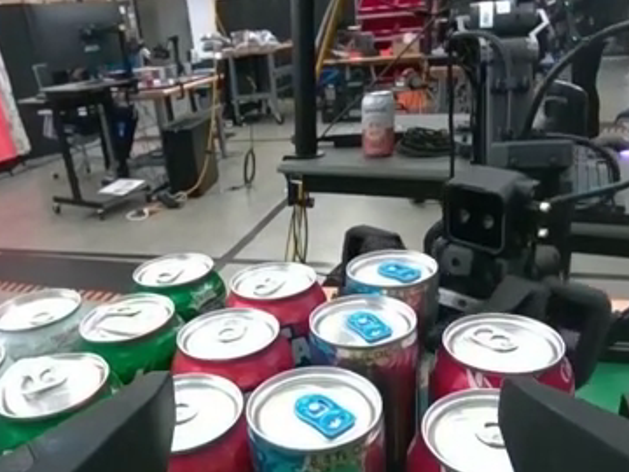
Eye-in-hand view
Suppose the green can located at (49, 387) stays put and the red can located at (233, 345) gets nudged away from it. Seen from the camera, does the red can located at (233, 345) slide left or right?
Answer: right
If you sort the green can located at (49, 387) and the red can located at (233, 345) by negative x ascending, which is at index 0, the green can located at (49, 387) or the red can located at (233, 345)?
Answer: the red can
